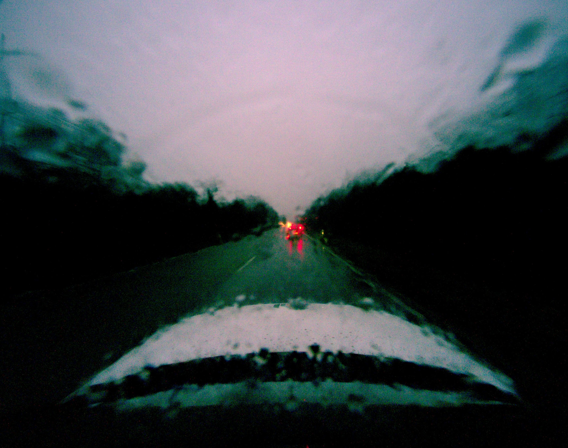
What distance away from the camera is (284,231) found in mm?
23846

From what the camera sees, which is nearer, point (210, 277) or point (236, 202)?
point (210, 277)

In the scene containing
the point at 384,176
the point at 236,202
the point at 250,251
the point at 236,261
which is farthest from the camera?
the point at 236,202

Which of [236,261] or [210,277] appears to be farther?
[236,261]

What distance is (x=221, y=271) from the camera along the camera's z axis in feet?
22.6

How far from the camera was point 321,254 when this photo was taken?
1907 cm

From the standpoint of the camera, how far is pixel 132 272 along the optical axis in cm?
736

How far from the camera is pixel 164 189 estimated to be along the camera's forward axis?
58.6 ft

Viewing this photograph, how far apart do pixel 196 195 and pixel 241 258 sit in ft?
60.0

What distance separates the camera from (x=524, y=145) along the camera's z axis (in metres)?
6.18

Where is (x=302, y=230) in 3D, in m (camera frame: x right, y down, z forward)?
(1.64, 0.92, 23.98)

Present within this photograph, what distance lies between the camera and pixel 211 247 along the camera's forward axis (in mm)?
14865

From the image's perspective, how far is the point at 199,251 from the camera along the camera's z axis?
12997 mm

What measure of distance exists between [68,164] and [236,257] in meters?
11.2

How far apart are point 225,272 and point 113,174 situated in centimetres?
1339

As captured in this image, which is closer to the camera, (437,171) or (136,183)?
(437,171)

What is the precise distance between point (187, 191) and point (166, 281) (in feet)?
55.8

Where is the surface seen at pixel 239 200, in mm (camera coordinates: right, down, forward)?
(-9690, -4465, 42821)

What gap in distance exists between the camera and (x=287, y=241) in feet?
78.4

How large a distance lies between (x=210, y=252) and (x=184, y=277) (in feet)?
18.5

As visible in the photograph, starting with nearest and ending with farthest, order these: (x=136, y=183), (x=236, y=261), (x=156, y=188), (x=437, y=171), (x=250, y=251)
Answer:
(x=236, y=261), (x=437, y=171), (x=250, y=251), (x=136, y=183), (x=156, y=188)

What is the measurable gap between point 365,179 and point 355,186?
127cm

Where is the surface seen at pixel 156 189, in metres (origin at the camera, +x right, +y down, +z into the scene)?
(-11.00, -2.74, 17.80)
